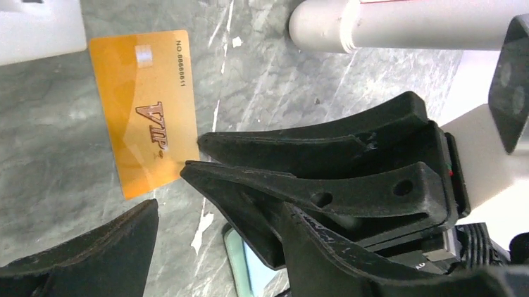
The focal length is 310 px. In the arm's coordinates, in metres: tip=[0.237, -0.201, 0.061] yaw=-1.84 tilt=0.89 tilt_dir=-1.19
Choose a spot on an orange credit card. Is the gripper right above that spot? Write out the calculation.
Orange credit card: at (141, 61)
Going straight down, the gripper lands at: (160, 175)
Gap right in the picture ≈ -0.007 m
Gap up in the picture ≈ 0.066 m
Picture right, in the arm's axes = (cos(yaw), sin(yaw)) = (cos(-1.84), sin(-1.84)) = (-0.266, -0.964)
Picture up, in the arm's axes = (-sin(yaw), cos(yaw)) = (0.964, -0.266)
Move = gap right · picture right + gap up · picture up = -0.007 · (-0.266, -0.964) + 0.066 · (0.964, -0.266) = (0.065, -0.011) m
New position = tip + move = (0.237, -0.201) + (0.065, -0.011) = (0.302, -0.212) m
Length of the move = √(0.065² + (-0.011)²) = 0.066 m
Lined up (within 0.02 m)? 0.066 ≥ 0.02, so no
